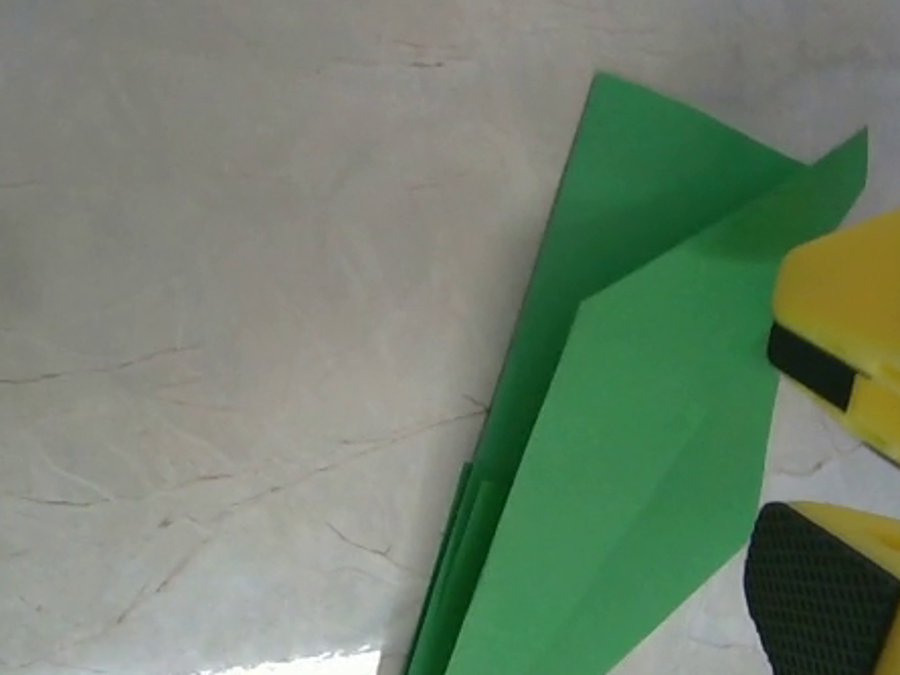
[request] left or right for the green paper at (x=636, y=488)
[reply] right
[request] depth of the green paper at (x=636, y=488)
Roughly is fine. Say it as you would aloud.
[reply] one hundred ninety-one millimetres
